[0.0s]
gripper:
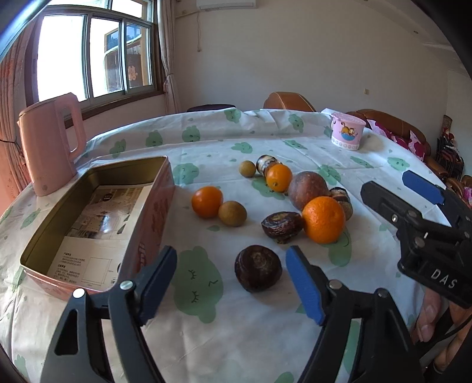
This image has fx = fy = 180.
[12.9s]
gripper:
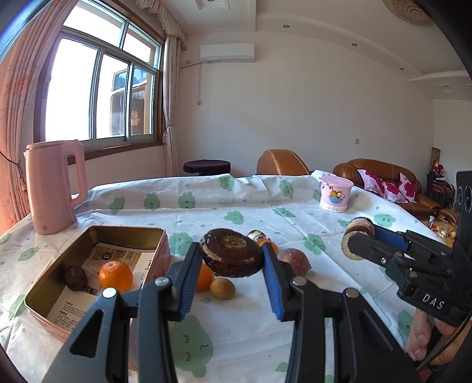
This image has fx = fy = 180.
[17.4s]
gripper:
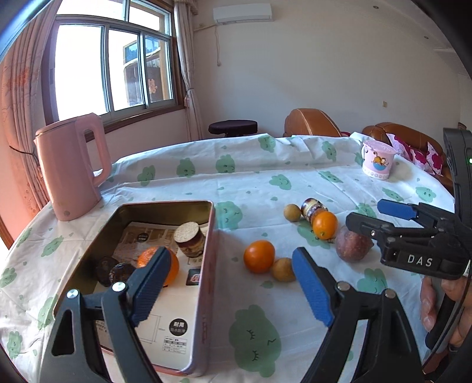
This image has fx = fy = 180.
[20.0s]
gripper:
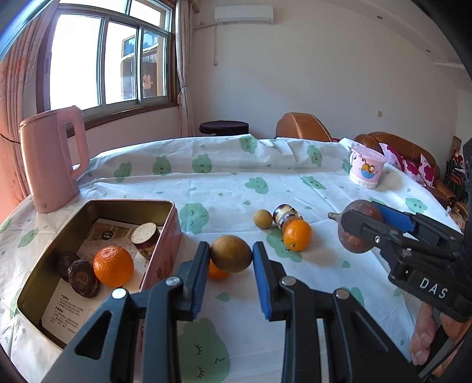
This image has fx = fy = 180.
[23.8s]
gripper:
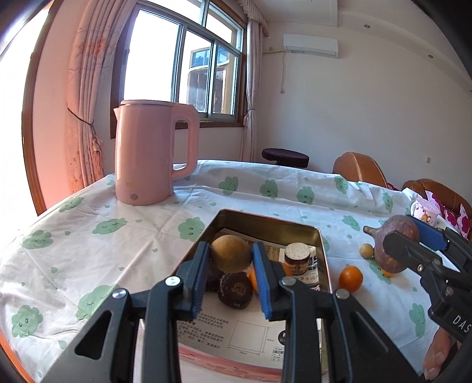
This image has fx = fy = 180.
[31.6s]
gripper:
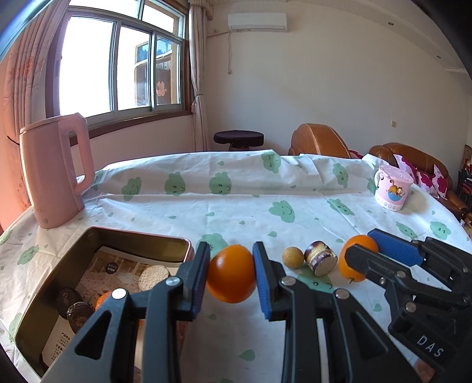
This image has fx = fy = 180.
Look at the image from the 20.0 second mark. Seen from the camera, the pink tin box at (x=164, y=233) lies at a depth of 6.7 in.
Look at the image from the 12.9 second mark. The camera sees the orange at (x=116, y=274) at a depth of 6.7 in.
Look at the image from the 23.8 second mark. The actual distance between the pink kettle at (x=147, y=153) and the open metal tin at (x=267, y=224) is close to 10.2 in.
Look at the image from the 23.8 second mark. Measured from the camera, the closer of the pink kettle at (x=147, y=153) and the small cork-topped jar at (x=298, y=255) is the small cork-topped jar.
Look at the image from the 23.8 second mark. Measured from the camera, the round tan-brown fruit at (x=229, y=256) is 4.4 in away.
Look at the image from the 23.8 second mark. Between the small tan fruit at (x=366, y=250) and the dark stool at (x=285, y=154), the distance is 76.7 in.
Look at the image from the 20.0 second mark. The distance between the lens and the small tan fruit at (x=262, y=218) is 9.3 in.
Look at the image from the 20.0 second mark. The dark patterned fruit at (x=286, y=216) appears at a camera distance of 8.7 in.
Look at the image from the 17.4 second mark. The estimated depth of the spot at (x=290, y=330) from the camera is 4.9 in.
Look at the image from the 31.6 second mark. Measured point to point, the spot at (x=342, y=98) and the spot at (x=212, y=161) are 97.4 in apart.
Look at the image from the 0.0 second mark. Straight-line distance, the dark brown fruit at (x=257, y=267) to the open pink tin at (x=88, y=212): 9.8 in.
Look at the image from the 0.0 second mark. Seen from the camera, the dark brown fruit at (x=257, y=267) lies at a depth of 5.0 in.
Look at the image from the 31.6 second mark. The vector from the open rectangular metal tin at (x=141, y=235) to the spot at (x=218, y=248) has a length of 3.7 in.
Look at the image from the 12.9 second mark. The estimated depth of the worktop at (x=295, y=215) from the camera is 16.8 in.
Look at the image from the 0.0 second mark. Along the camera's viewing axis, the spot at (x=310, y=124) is 17.8 in out.
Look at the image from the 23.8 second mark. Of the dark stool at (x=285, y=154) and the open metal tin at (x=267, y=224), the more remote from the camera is the dark stool.
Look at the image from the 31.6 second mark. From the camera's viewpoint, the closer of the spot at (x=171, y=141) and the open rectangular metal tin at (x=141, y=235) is the open rectangular metal tin at (x=141, y=235).
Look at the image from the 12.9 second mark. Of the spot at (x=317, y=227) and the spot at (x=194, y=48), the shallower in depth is the spot at (x=317, y=227).
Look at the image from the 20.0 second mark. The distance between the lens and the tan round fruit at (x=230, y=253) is 4.4 in.
